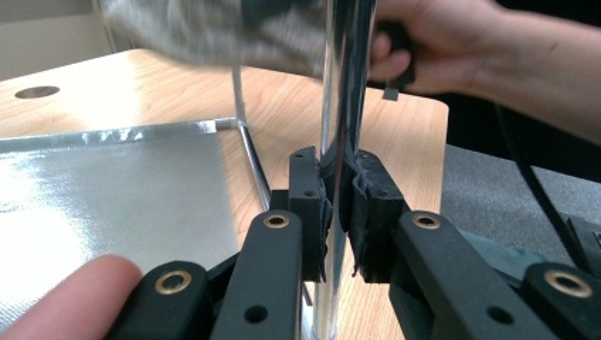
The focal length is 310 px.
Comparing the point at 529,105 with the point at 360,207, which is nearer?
the point at 360,207

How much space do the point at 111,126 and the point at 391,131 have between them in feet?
1.040

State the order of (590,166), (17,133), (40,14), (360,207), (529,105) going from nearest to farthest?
(360,207)
(529,105)
(17,133)
(590,166)
(40,14)

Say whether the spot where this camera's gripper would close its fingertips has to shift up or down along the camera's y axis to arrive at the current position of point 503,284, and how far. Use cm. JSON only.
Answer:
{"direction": "down", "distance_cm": 1.8}

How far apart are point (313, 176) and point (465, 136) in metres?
1.262

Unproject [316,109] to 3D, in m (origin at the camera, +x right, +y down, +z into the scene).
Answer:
(0.021, -0.078, 0.396)

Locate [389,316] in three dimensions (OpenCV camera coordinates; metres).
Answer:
(0.049, 0.081, 0.170)

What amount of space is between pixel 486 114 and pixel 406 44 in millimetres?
1037

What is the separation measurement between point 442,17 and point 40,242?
0.314m

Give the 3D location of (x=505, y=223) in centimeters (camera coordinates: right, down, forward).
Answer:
(81.8, 21.2, 121.8)

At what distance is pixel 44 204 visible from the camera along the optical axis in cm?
23.2

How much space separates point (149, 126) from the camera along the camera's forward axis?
1.113 ft

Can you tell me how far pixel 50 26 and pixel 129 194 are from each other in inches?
67.16

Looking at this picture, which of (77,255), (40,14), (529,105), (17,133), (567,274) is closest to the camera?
(567,274)

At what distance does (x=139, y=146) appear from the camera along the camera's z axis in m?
0.306

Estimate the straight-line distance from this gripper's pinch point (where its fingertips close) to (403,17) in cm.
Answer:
17.3

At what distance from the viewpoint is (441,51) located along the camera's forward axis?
23.8 cm

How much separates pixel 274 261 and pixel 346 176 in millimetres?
38

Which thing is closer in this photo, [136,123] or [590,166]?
[136,123]

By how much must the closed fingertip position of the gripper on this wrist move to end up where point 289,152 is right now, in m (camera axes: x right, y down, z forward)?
(-0.020, -0.020, 0.197)

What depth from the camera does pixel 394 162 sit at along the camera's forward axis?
302 millimetres

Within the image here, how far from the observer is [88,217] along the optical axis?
0.223 metres

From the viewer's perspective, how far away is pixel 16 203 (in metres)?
0.232

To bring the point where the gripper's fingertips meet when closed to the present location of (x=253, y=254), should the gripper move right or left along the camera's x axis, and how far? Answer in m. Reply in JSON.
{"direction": "left", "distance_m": 0.019}

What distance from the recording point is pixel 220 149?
308 mm

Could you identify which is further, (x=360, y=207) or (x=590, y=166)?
(x=590, y=166)

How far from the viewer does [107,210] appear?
0.230m
